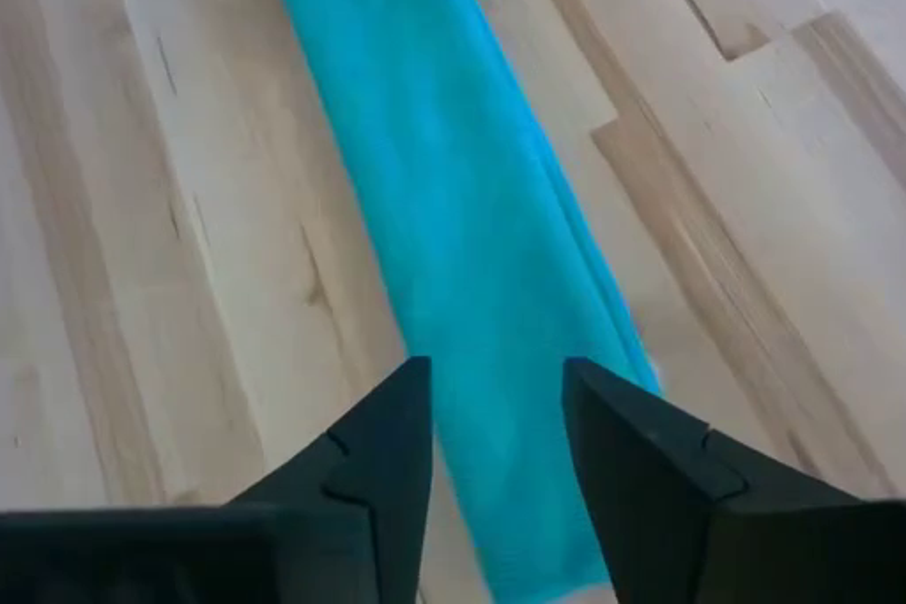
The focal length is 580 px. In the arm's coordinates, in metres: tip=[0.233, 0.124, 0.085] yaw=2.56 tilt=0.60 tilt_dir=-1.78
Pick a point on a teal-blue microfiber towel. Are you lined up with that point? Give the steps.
Teal-blue microfiber towel: at (505, 300)
Going straight down, the gripper lands at: (553, 386)
Gap right in the picture ≈ -0.017 m
Gap up in the picture ≈ 0.031 m
Picture right, in the arm's axes = (cos(yaw), sin(yaw)) = (cos(2.56), sin(2.56)) = (-0.836, 0.549)
Picture up, in the arm's axes = (-sin(yaw), cos(yaw)) = (-0.549, -0.836)
Move = gap right * picture right + gap up * picture up = -0.017 * (-0.836, 0.549) + 0.031 * (-0.549, -0.836) = (-0.003, -0.035) m
Target = tip + move = (0.233, 0.124) + (-0.003, -0.035) = (0.230, 0.089) m
Length of the move = sqrt((-0.003)^2 + (-0.035)^2) = 0.035 m
Lined up (within 0.02 m)? 0.035 >= 0.02, so no
